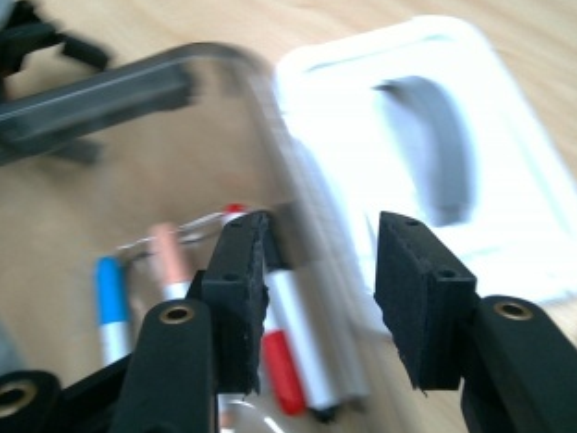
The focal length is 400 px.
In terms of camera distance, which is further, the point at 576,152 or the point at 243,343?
the point at 576,152

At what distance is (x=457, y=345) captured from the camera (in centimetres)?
7.3

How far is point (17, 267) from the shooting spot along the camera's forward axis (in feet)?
0.955

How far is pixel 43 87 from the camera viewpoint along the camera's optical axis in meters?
0.358

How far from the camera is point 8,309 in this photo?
278 millimetres

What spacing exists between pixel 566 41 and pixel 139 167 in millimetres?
357

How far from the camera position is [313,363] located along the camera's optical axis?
227 millimetres

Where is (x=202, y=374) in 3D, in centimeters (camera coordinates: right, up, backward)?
(-1.2, -2.1, -5.4)

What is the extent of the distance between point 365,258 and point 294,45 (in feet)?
0.666

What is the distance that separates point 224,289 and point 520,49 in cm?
35.4

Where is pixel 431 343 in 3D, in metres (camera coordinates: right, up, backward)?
(0.026, -0.023, -0.073)

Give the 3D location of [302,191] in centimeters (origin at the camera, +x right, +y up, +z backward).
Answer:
(0.5, 0.9, -15.2)

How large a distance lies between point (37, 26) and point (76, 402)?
0.345 metres

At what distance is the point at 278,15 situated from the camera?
1.205 feet

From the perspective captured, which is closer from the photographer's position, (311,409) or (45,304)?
(311,409)

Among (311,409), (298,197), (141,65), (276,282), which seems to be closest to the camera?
(298,197)

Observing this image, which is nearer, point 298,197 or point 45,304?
point 298,197

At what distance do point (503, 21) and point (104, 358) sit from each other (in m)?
0.396

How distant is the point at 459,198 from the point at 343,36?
0.186m

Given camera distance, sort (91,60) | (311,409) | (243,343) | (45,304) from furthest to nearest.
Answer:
1. (91,60)
2. (45,304)
3. (311,409)
4. (243,343)

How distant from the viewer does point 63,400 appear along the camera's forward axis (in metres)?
0.057

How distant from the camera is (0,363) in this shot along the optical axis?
26.2 cm

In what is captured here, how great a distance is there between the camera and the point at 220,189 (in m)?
0.299
